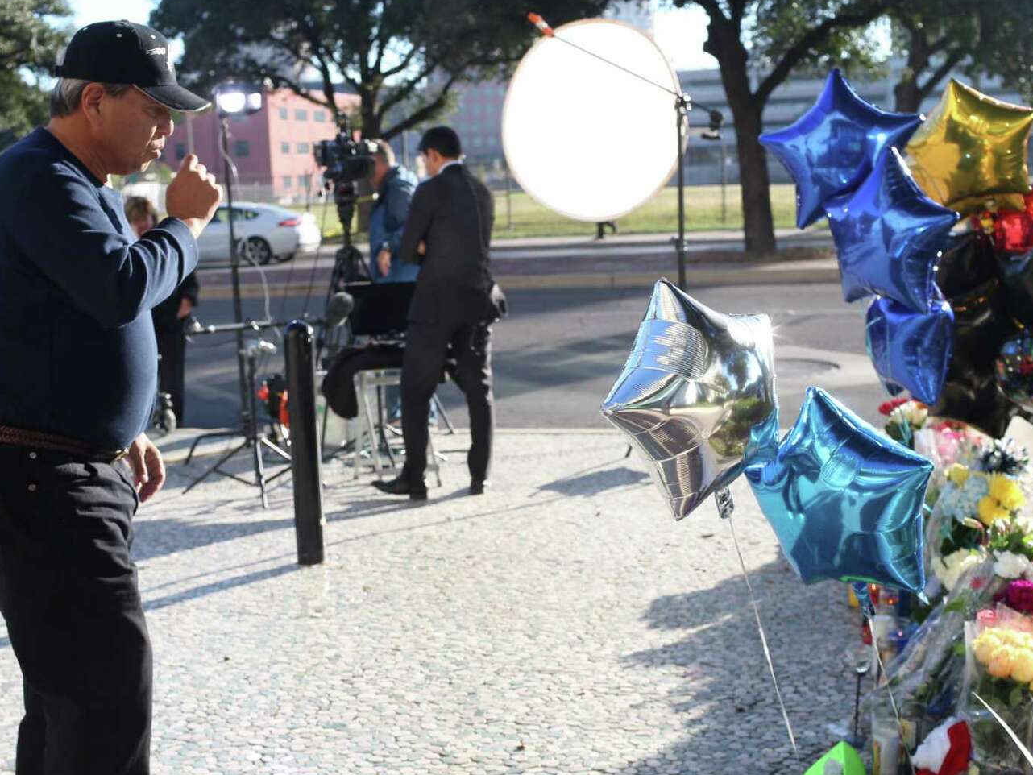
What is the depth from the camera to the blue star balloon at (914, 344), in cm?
462.5
